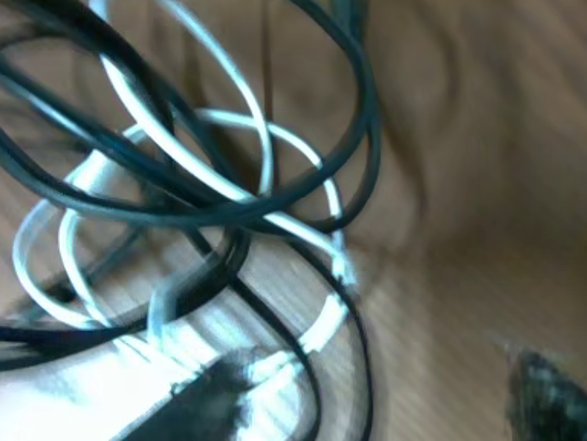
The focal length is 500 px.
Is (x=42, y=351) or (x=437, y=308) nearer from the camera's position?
(x=437, y=308)

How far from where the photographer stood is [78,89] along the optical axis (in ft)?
0.680

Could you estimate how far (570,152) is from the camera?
0.560 feet

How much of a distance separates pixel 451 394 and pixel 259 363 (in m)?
0.071

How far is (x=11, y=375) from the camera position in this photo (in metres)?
0.203

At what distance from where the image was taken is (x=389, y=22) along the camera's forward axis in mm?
187

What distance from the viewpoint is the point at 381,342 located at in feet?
0.586

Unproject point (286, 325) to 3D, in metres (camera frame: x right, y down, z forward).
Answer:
(-0.002, 0.039, 0.186)

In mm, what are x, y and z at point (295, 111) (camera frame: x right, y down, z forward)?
(2, -42, 191)

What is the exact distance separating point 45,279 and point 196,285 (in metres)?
0.059

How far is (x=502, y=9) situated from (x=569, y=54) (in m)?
0.031

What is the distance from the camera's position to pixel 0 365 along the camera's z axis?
0.665ft

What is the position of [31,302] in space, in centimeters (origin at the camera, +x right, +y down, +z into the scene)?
(-9.8, 3.1, 20.4)

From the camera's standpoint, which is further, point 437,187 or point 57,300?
point 57,300

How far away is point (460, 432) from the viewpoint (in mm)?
171

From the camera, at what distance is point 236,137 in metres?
0.195

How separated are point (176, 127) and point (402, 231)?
0.095 metres

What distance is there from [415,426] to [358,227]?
0.075m

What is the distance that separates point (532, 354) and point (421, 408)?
4.5 centimetres

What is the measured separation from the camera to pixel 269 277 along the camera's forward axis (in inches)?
7.40
